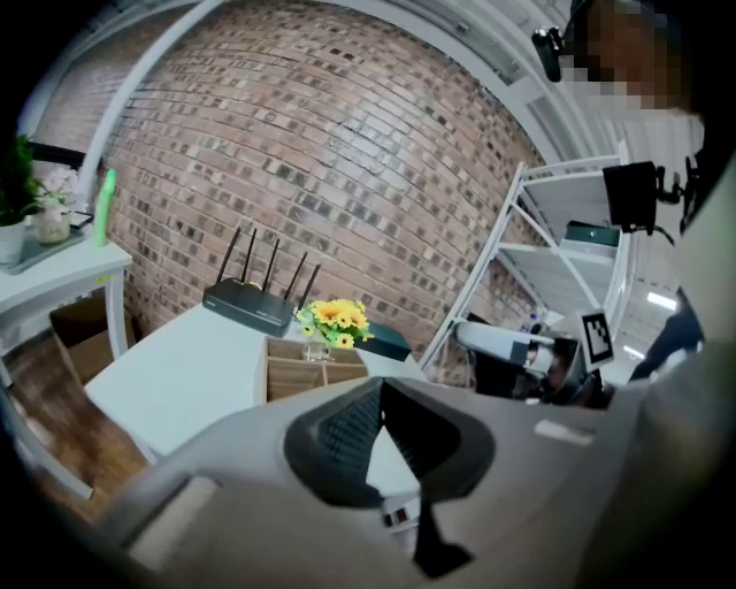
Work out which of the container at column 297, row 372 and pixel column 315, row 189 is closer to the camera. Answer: Out of the container at column 297, row 372 and pixel column 315, row 189, closest to the camera is the container at column 297, row 372.
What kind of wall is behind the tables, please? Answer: It is a brick wall in mixed reddish-brown and darker tones.
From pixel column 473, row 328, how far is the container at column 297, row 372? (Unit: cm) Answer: The 3D distance between pixel column 473, row 328 and the container at column 297, row 372 comes to 25.6 cm.
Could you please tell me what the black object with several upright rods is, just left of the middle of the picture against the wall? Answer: A black Wi-Fi router with antennas
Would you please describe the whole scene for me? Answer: This is a wide, fisheye view of an indoor room, with dark gripper parts in the foreground. White tables hold electronics, plants and a vase of yellow flowers, with a brown box beneath the table on the left. On the right are white metal shelving and some equipment, and a person is partly visible at the upper right with their face pixelated.
